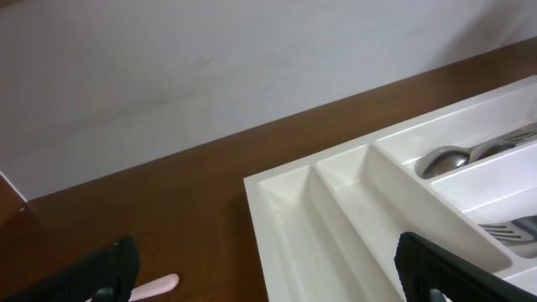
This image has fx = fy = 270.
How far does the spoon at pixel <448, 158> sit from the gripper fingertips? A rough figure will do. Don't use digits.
thirty-four centimetres

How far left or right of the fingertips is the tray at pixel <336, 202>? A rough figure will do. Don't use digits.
right: seven centimetres

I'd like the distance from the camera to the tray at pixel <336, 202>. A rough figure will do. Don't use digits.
thirty centimetres

